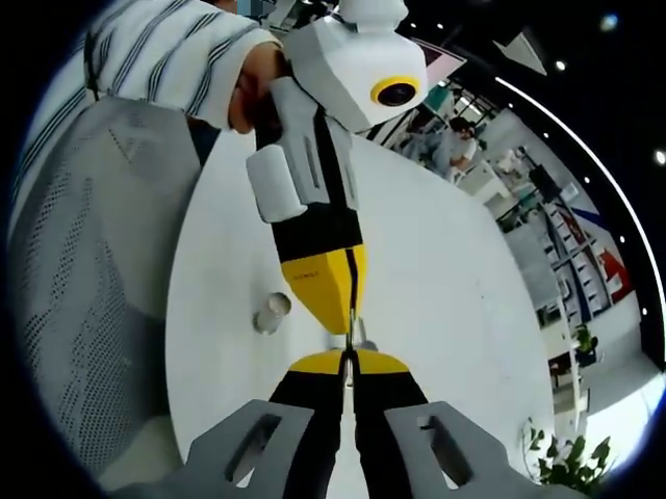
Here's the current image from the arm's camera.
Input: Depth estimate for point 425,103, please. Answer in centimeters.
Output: 144.8 cm
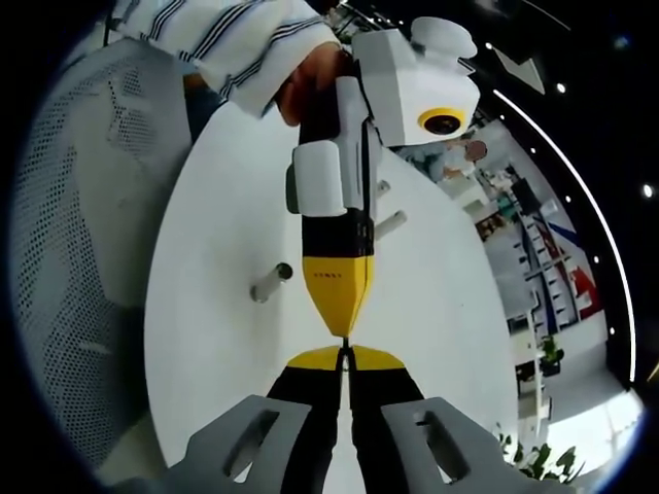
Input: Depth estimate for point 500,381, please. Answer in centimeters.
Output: 49.4 cm
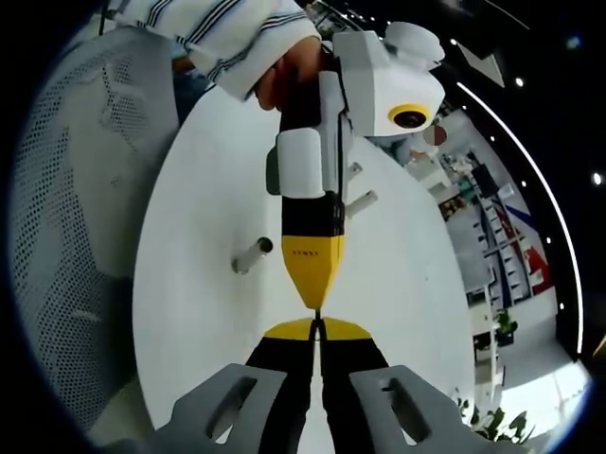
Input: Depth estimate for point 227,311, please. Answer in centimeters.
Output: 16.5 cm
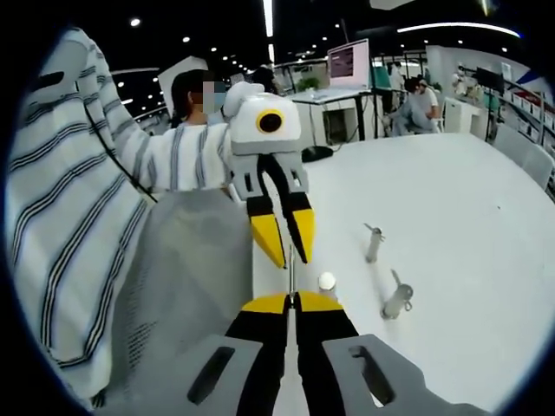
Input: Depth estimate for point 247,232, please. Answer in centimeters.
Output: 35.7 cm
